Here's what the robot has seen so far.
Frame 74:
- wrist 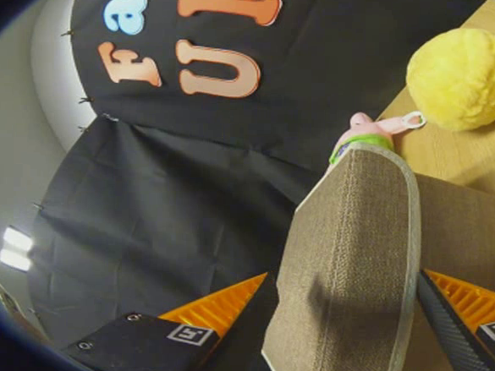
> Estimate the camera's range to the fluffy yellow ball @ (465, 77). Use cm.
Roughly 18.7 cm.
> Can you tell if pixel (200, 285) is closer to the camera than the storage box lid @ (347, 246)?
No.
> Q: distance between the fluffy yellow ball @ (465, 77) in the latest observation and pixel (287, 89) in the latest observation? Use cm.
Roughly 65.1 cm.
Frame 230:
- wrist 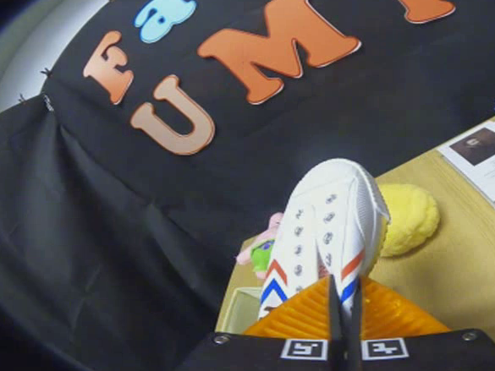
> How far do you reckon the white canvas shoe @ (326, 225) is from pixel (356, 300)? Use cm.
Roughly 5.2 cm.
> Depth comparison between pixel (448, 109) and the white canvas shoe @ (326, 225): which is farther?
Pixel (448, 109).
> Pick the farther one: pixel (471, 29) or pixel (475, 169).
Pixel (471, 29).
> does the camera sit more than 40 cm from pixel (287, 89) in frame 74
Yes.
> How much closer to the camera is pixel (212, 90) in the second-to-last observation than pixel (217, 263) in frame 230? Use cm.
28.5 cm.
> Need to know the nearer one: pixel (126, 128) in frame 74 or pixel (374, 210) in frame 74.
Pixel (374, 210) in frame 74.
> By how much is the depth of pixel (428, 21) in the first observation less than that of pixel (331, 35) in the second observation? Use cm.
14.7 cm.
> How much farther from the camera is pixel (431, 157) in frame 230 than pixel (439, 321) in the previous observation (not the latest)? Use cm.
45.6 cm.
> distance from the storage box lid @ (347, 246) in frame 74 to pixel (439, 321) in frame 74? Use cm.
Roughly 6.0 cm.
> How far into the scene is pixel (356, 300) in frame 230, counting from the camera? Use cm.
Roughly 10.7 cm.
